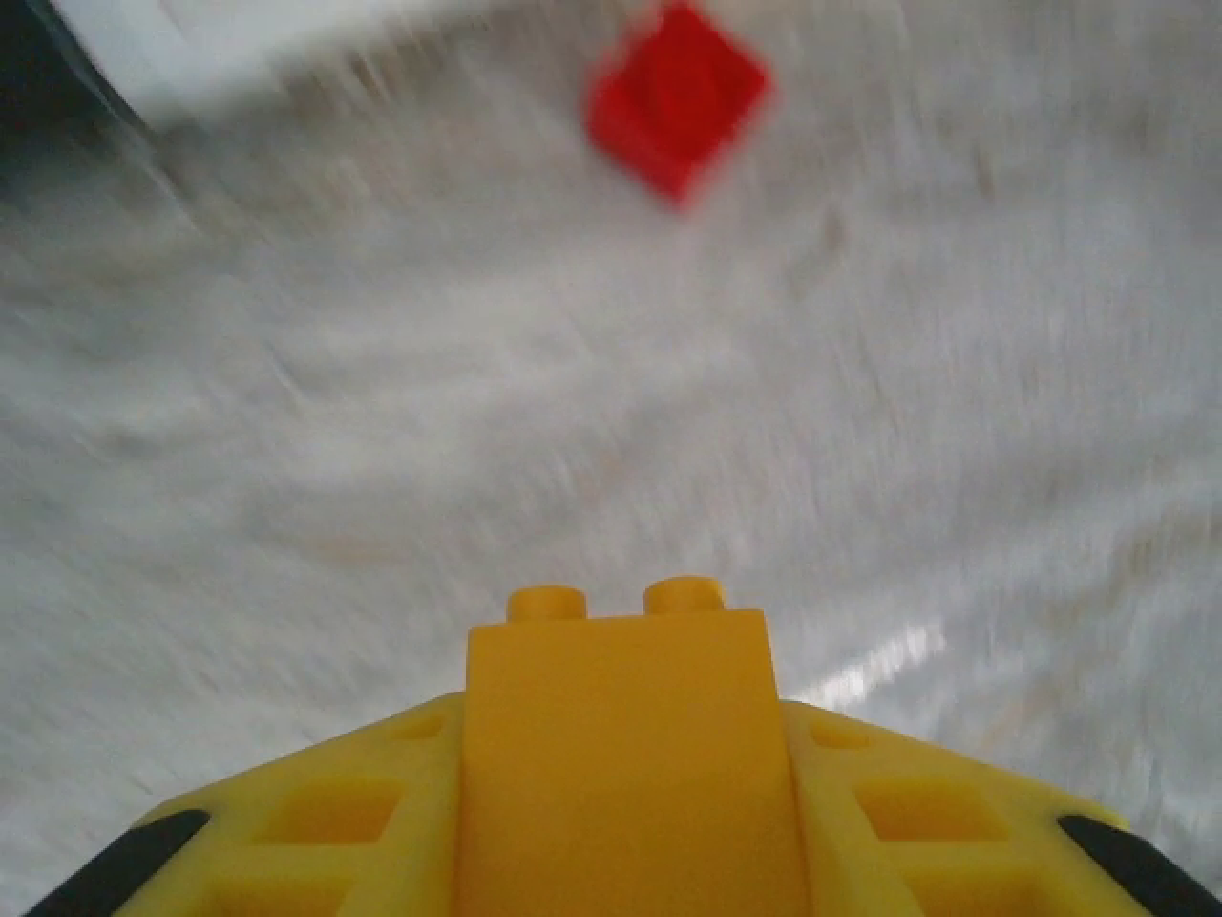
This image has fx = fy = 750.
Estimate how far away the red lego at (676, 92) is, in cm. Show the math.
Real size ≈ 3.5 cm
Opposite edges: (622, 164), (721, 35)
Apparent size = √((721 - 622)² + (164 - 35)²) = 163 px
Distance from the camera = focal length × real size / apparent size = 750 × 3.5 / 163 = 16.1 cm
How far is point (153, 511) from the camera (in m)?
0.164
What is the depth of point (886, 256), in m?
0.194
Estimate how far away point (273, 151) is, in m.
0.172
